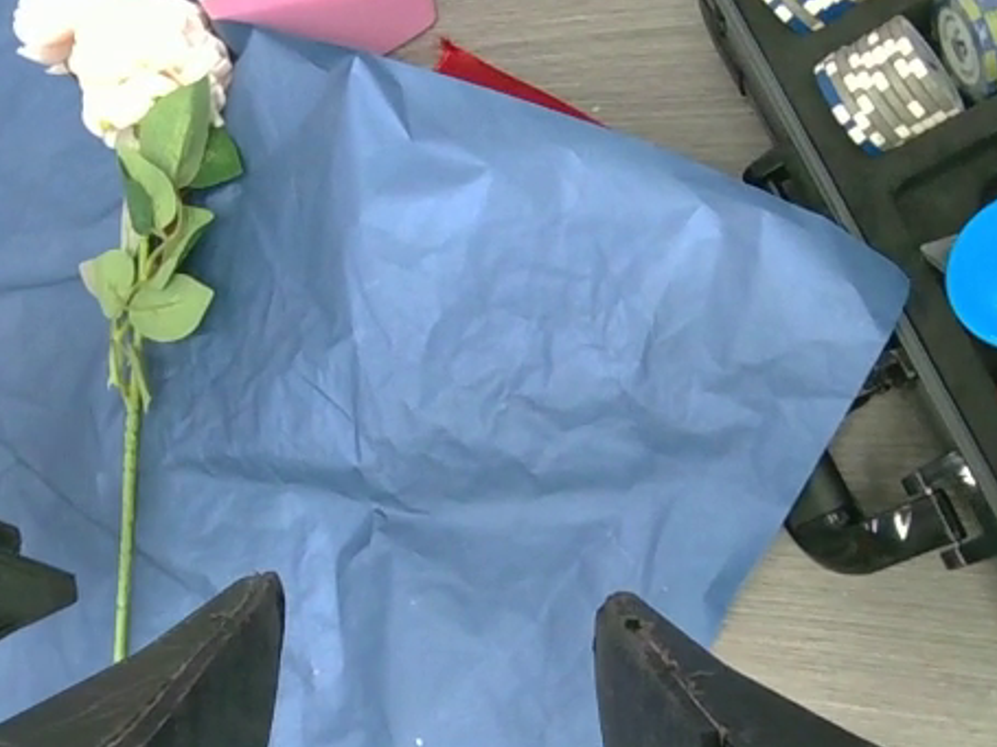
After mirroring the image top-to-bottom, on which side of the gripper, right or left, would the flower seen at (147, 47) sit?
left
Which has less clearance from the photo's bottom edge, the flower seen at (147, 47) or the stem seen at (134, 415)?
the stem
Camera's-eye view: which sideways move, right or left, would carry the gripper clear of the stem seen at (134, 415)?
right
